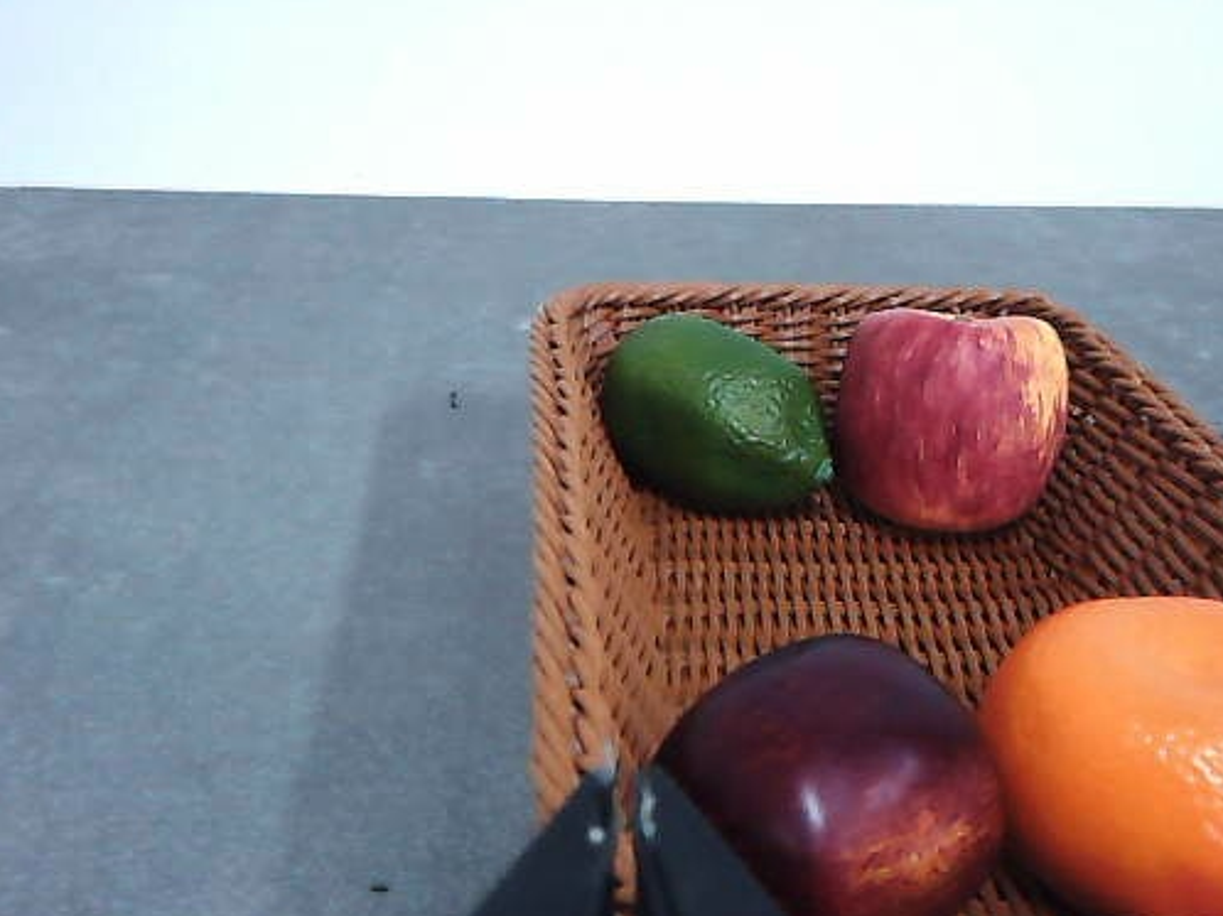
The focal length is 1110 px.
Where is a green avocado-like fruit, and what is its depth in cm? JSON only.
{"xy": [710, 413], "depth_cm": 34.8}
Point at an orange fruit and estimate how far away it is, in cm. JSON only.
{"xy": [1197, 764], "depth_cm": 20.5}
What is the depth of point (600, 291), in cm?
39.9
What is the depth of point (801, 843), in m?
0.19
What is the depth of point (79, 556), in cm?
35.9
